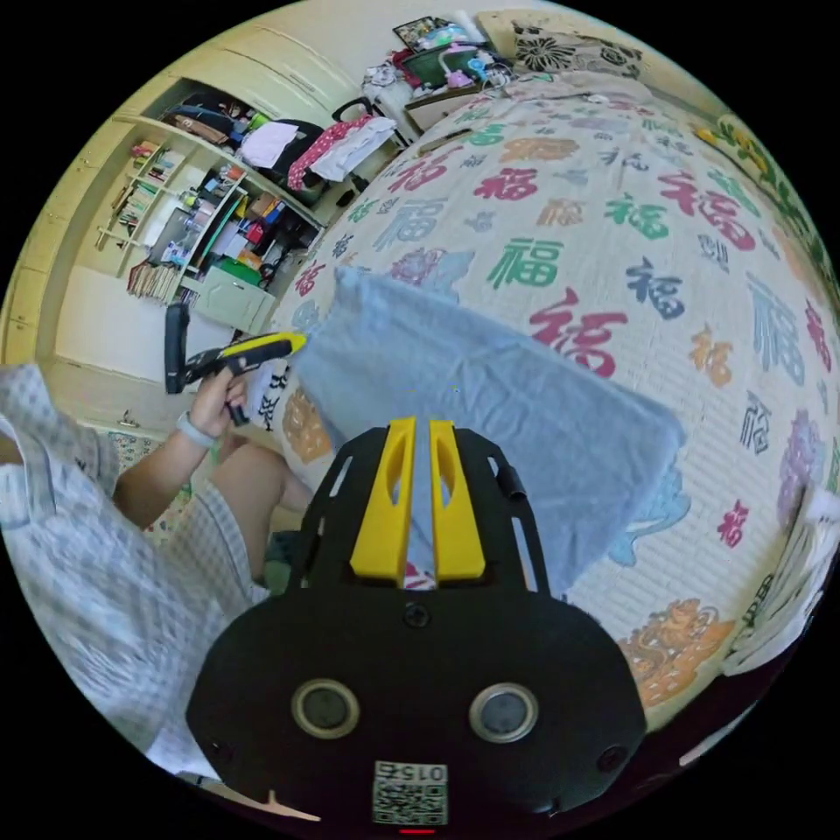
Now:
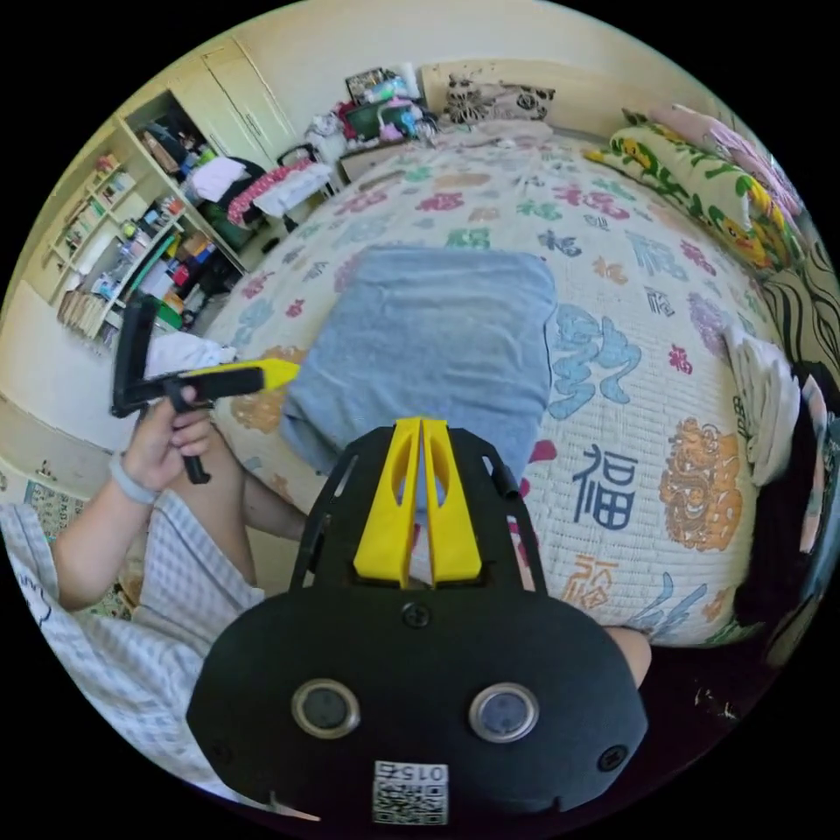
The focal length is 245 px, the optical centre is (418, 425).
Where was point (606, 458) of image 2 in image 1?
hidden
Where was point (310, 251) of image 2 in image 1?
[356, 245]
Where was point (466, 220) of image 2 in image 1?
[535, 223]
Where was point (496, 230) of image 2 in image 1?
[572, 247]
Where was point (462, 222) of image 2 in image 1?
[529, 225]
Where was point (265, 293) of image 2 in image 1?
[315, 293]
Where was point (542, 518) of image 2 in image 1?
hidden
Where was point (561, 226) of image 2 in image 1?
[664, 251]
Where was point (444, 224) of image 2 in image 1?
[504, 226]
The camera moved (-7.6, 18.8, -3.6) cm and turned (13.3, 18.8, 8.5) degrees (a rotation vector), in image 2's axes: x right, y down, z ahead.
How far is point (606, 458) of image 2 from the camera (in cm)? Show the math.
In image 1: hidden, so can't triangulate
Estimated depth ≈ 22.3 cm
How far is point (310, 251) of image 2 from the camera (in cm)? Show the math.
In image 1: (356, 245)
Lens distortion: too large to triangulate
Estimated depth ≈ 53.4 cm
